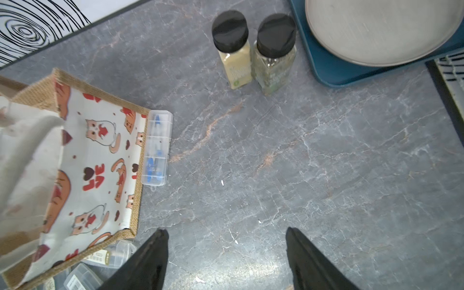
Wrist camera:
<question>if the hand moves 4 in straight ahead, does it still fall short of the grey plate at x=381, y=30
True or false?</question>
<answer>true</answer>
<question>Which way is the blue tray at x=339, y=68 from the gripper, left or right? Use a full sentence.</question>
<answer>Measured against the claw, the blue tray at x=339, y=68 lies right.</answer>
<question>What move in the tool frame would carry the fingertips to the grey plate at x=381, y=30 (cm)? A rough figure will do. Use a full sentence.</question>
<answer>Move 23 cm to the right, 12 cm up and 23 cm forward.</answer>
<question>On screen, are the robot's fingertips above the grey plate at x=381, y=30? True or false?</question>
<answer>False.</answer>
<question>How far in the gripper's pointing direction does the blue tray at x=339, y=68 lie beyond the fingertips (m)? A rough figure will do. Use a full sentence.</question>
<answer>Along the gripper's pointing direction, the blue tray at x=339, y=68 lies ahead of the fingertips by 0.21 m.</answer>
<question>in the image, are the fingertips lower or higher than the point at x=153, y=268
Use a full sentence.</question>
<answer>In the image, the fingertips appear higher than the point at x=153, y=268.</answer>
